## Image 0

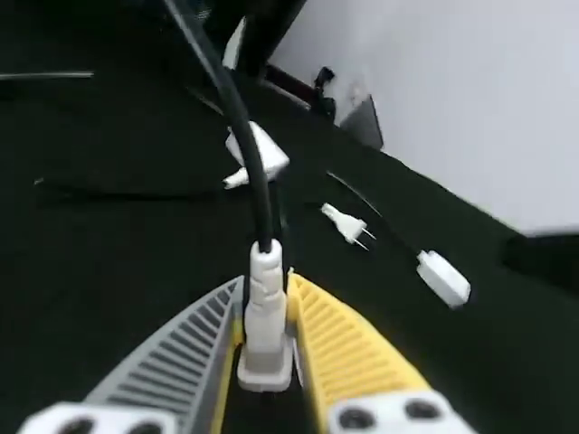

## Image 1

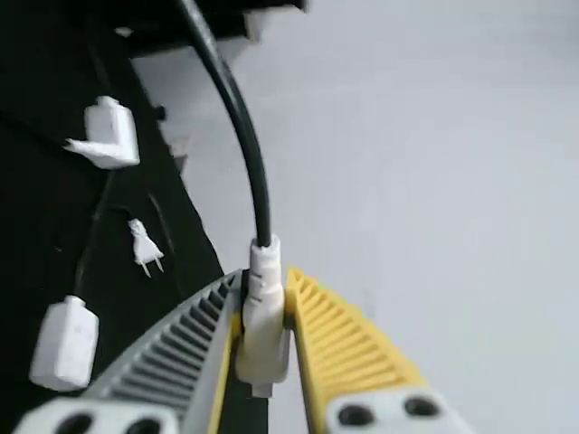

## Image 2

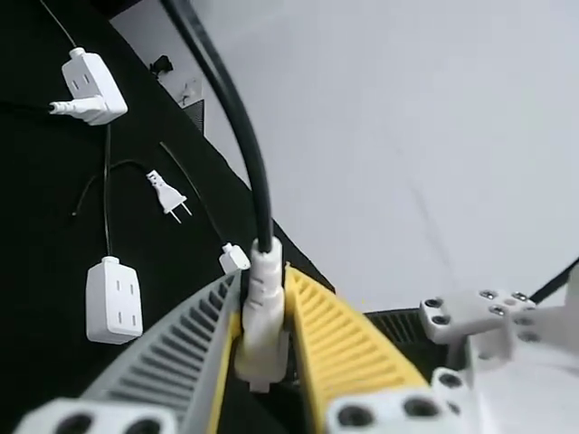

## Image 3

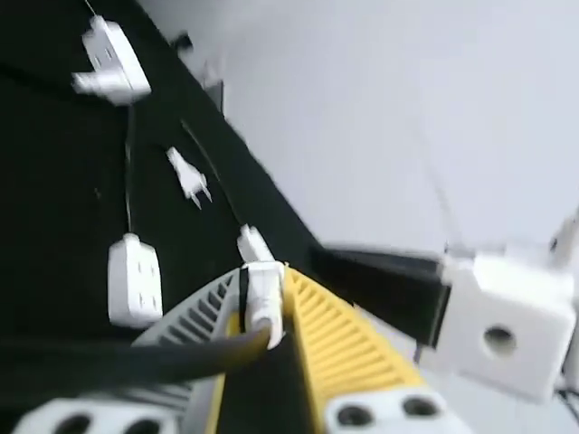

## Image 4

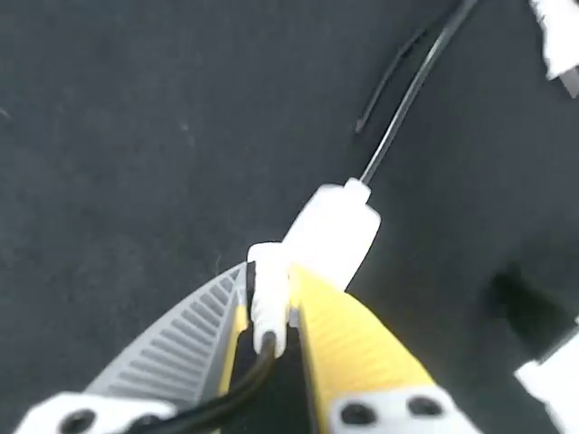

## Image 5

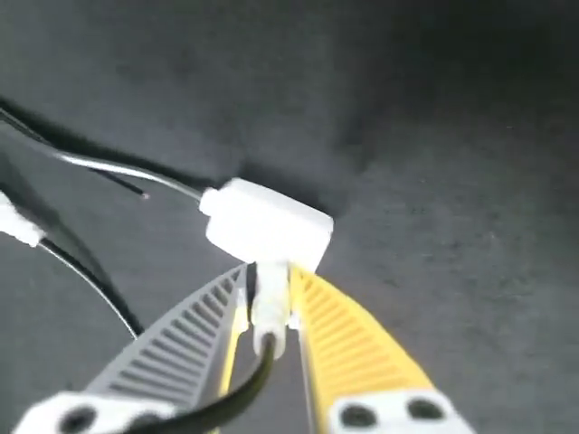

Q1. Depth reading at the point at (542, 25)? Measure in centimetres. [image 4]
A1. Depth: 20 cm.

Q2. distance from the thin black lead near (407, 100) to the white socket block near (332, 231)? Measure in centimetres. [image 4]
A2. About 8 cm, straight-line.

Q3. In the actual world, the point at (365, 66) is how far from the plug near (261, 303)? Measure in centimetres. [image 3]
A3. 112 cm or so.

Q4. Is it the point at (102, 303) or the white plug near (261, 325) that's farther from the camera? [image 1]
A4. the point at (102, 303)

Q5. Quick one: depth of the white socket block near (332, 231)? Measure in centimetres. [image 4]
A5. 16 cm or so.

